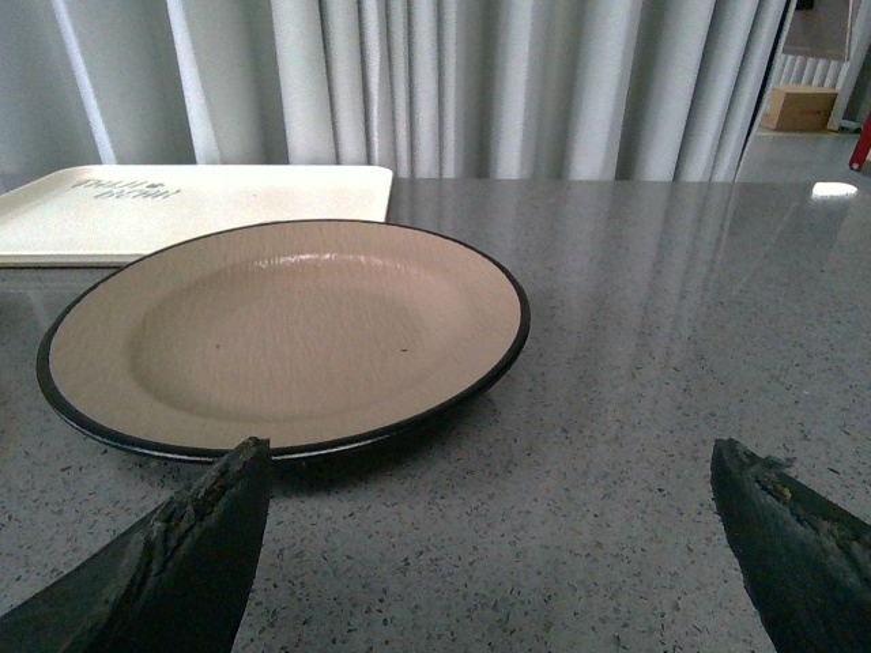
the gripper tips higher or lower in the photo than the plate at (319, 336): Lower.
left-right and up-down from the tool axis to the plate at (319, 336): Left: 0.071 m and down: 0.078 m.
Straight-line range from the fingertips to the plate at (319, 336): 0.205 m.
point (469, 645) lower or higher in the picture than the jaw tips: Lower.
